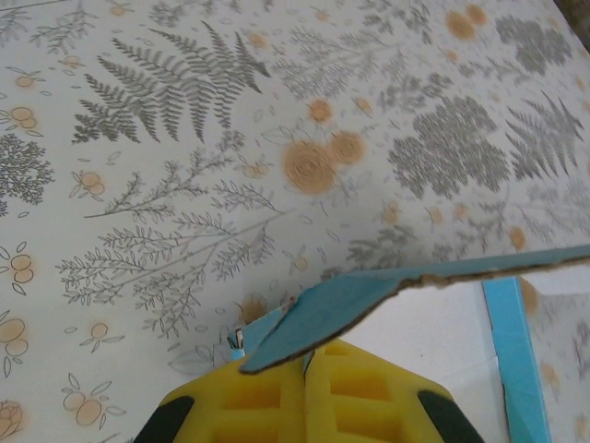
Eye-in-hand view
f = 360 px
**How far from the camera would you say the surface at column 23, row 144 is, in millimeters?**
222 mm

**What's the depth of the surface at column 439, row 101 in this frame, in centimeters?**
36.0 cm

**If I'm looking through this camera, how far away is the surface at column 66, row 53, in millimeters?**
249 mm

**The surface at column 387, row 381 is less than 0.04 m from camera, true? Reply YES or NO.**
NO

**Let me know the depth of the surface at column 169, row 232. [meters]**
0.235 m

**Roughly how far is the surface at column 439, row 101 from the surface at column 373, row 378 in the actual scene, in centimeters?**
35.1 cm

